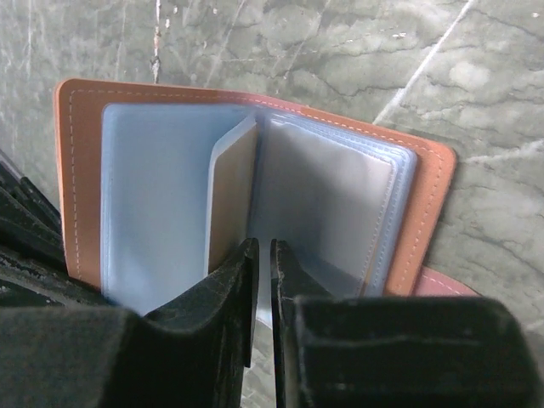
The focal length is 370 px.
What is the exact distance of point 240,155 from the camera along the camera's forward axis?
0.13 meters

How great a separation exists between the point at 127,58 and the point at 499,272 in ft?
0.70

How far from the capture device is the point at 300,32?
5.26 inches

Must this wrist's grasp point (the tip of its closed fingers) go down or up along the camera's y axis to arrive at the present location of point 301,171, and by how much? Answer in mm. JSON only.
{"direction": "up", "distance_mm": 30}

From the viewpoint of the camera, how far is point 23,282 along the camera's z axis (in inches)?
4.73

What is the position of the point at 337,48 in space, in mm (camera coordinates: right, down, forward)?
(23, -53, 125)

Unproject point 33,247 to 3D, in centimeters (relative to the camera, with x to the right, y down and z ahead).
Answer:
(-8.3, 1.5, 12.9)

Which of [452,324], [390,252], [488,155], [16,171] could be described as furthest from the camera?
[16,171]

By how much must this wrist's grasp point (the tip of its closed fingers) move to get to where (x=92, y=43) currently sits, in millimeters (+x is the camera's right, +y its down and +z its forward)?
(-113, -121, 88)

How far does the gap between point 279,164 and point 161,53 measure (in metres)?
0.10

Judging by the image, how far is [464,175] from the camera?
0.11 m

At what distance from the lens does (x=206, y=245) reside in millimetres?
125

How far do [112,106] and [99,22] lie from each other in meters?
0.15

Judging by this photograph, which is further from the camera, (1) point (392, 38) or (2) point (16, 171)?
(2) point (16, 171)

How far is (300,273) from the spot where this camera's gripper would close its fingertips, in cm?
4.6

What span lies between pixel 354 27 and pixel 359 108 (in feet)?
0.09

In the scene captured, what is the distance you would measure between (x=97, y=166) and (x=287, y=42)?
0.08 meters

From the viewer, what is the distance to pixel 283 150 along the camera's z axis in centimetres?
14.2

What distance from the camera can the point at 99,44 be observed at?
232mm

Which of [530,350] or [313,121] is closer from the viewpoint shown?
[530,350]

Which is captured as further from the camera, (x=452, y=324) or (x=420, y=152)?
(x=420, y=152)

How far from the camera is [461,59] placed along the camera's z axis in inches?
3.98

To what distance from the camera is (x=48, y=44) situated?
28.3cm

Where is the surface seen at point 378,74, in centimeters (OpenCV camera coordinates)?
(3.4, -4.2, 11.8)

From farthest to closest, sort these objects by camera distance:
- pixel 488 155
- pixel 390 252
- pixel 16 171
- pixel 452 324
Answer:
pixel 16 171
pixel 390 252
pixel 488 155
pixel 452 324

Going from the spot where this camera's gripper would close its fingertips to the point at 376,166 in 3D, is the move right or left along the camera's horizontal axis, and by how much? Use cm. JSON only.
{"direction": "right", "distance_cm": 3.7}

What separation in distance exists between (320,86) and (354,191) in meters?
0.04
